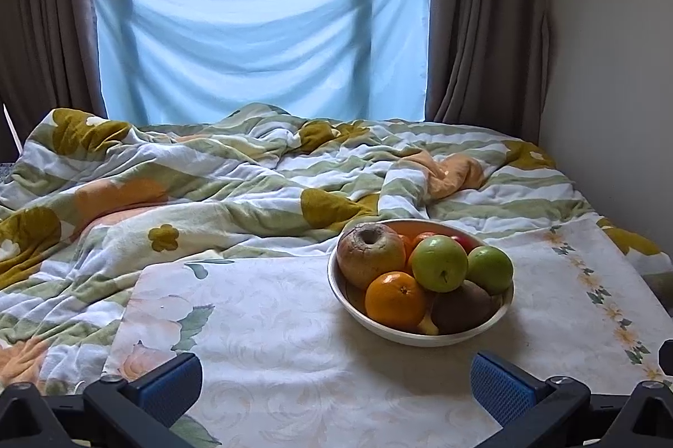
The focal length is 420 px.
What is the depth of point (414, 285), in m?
0.383
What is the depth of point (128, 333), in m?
0.397
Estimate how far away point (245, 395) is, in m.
0.348
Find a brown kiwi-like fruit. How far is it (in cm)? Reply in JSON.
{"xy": [459, 310], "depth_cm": 38.1}
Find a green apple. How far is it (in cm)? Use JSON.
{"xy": [437, 260], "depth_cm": 37.2}
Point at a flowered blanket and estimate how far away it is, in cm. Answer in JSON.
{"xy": [19, 290], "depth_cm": 70.8}
